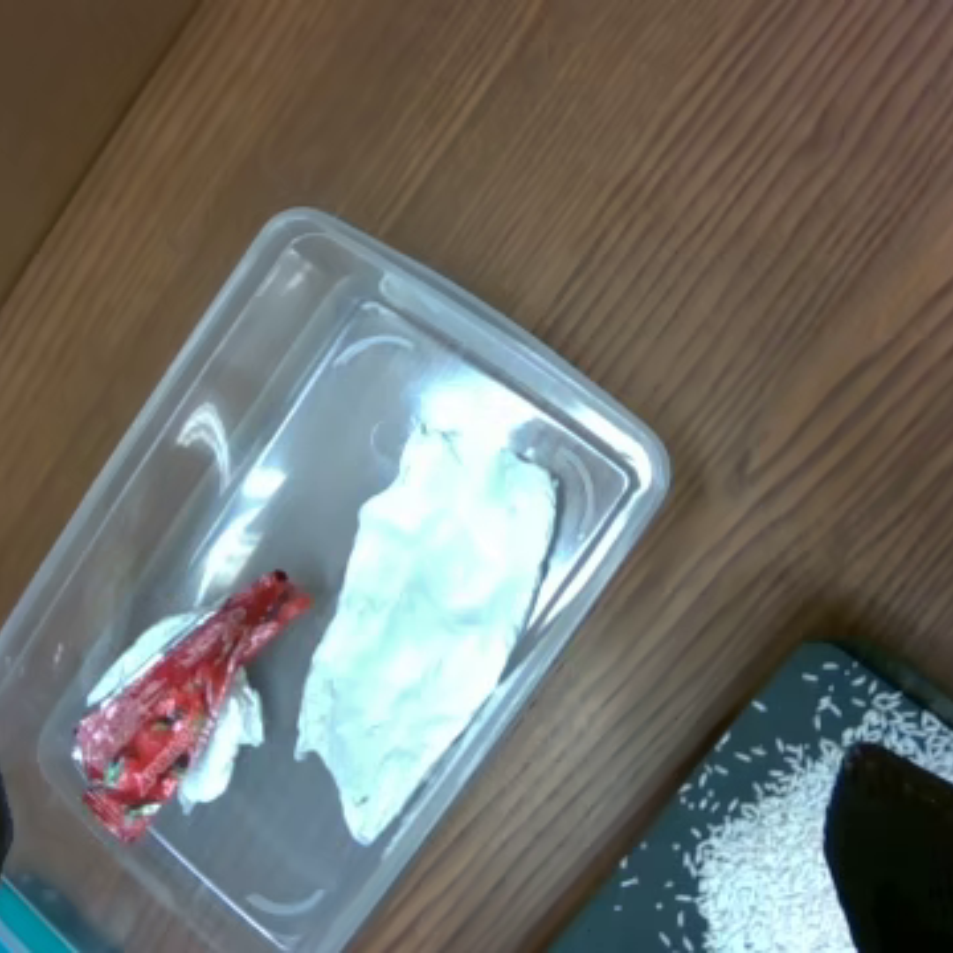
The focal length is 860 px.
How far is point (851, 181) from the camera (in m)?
0.378
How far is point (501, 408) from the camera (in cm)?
41.1
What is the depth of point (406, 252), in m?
0.431
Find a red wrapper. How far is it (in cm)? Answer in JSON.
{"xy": [141, 737], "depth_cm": 40.1}
